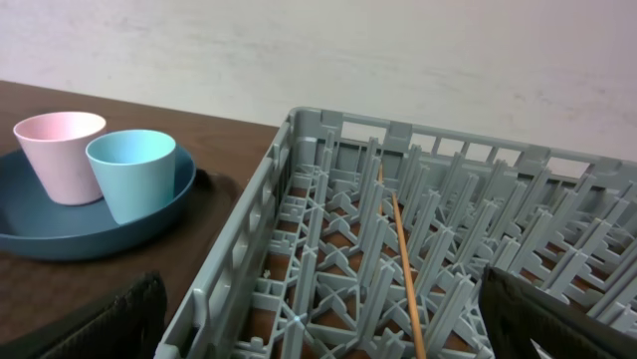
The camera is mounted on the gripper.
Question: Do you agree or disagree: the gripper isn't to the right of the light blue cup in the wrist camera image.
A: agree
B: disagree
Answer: B

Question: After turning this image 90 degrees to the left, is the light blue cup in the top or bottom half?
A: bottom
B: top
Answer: A

